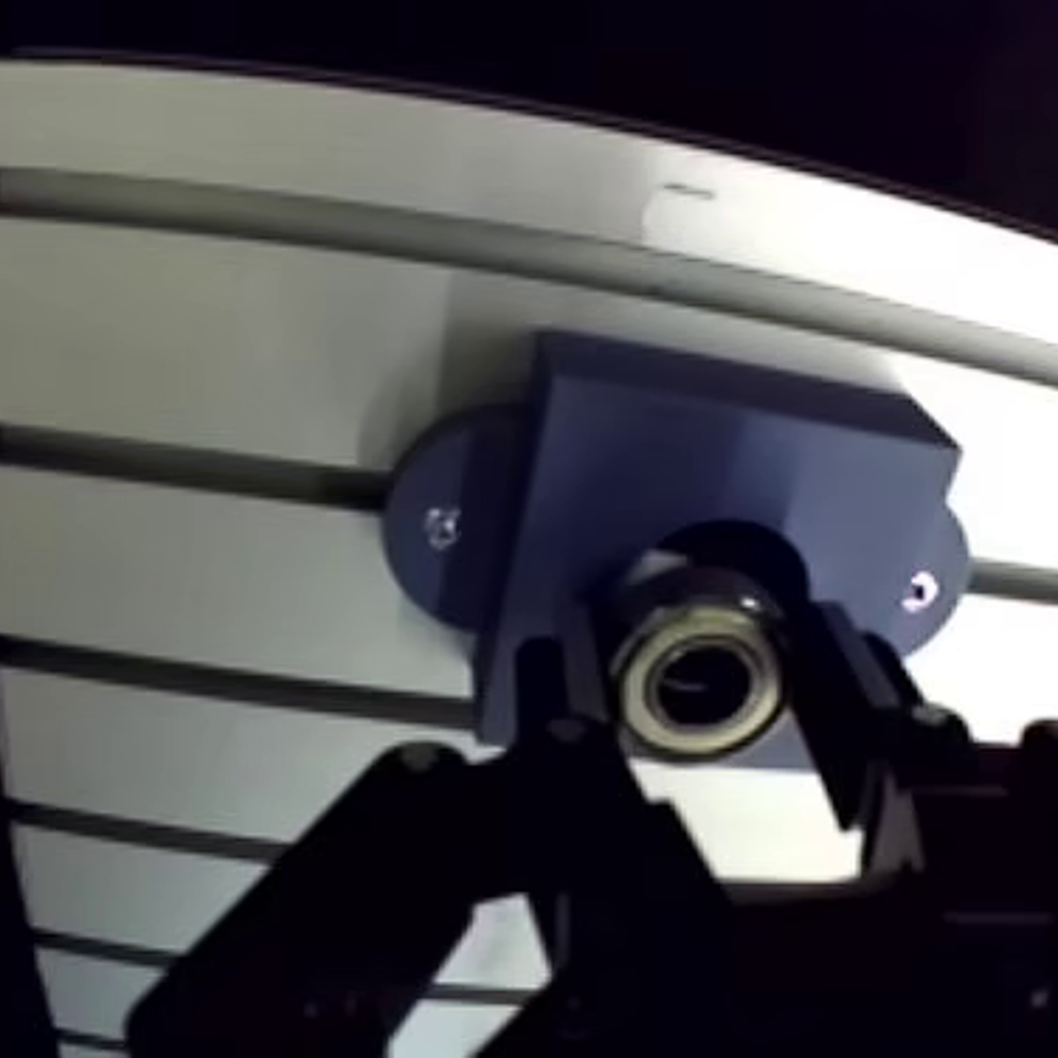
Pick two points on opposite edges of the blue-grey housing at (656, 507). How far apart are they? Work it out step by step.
Actual span ~ 10.4 cm
Endpoints: (388, 567), (951, 443)
Span in pixels = sqrt((951 - 388)**2 + (567 - 443)**2) = 576 px
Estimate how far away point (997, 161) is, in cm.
17.8
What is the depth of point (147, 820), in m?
0.242
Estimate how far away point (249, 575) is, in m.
0.211
